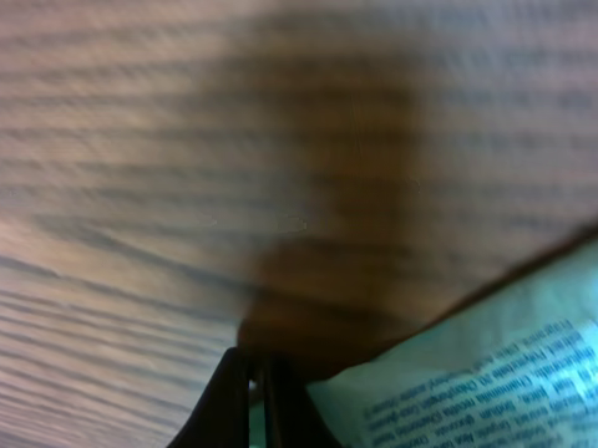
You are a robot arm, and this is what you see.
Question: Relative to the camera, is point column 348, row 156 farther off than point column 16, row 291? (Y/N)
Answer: N

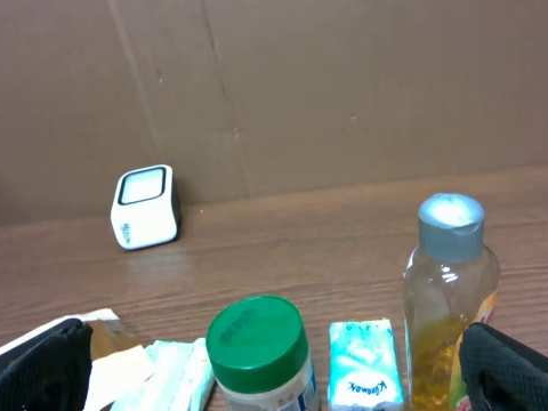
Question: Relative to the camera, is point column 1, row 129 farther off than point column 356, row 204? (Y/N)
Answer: Y

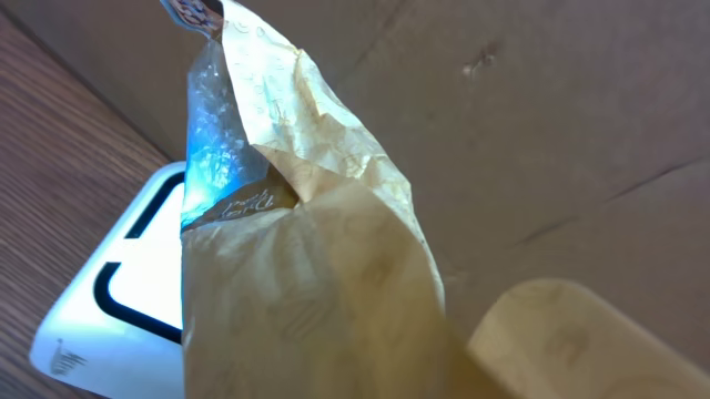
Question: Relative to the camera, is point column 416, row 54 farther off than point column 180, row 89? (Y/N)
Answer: N

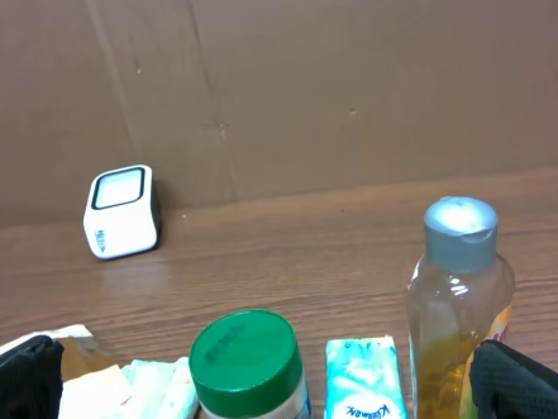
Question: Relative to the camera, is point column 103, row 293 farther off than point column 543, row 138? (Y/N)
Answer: N

